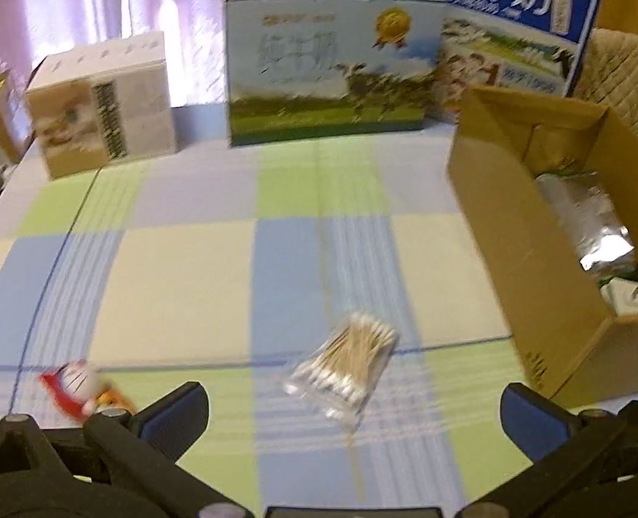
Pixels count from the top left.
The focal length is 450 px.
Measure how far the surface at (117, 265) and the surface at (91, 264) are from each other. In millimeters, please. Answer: 31 mm or so.
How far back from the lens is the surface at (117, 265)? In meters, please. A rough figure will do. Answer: It's 0.43 m away.
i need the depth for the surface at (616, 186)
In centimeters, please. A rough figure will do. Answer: The camera is 48 cm from the surface at (616, 186).
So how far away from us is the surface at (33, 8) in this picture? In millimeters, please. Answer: Roughly 1099 mm from the viewpoint.
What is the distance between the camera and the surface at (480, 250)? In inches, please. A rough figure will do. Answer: It's roughly 18 in from the lens.
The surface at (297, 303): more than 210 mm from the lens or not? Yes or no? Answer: yes
